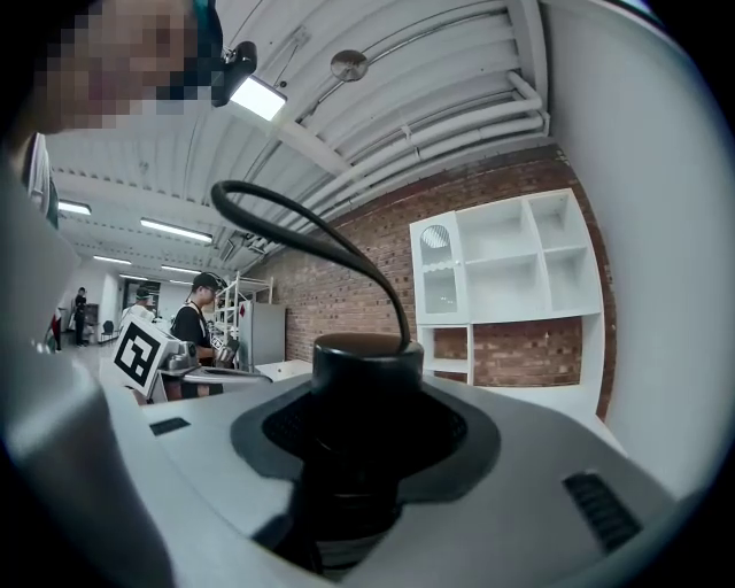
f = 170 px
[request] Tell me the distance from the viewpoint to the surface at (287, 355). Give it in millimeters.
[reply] 2334
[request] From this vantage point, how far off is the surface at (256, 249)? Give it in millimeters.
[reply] 2688
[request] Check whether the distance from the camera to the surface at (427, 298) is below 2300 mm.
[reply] Yes
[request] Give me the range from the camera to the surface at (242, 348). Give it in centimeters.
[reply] 201.7
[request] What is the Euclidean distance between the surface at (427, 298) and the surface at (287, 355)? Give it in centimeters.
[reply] 227.6
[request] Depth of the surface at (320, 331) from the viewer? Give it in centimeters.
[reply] 192.7
